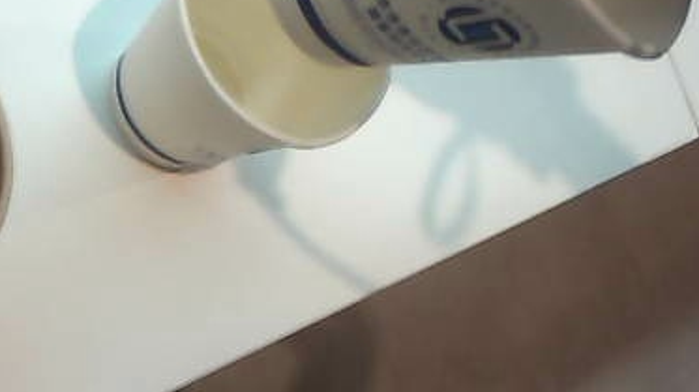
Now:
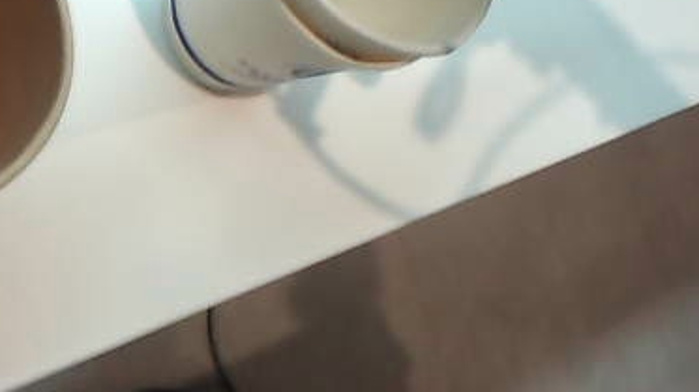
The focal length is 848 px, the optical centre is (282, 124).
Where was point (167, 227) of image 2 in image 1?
[117, 318]
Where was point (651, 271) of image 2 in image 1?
[615, 323]
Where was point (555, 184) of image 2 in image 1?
[517, 241]
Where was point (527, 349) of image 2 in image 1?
out of view
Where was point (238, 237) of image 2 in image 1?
[189, 324]
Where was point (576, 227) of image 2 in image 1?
[539, 283]
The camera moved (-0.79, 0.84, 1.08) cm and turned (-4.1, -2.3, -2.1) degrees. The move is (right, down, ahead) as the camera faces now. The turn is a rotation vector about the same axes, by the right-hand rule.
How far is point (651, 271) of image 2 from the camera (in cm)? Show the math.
Same point in image 1: (615, 323)
Lens distortion: small
Without the rotation = (615, 323) rotated by (4.1, 2.3, 2.1) degrees = (643, 275)
Parallax in x = 643 − 651 = -8 px, too small to triangulate
Depth by eye ≈ 156.5 cm
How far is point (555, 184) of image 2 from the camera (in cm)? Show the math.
Same point in image 1: (517, 241)
Lens distortion: small
Without the rotation = (517, 241) rotated by (4.1, 2.3, 2.1) degrees = (549, 190)
Parallax in x = 549 − 555 = -6 px, too small to triangulate
Depth by eye ≈ 147.3 cm
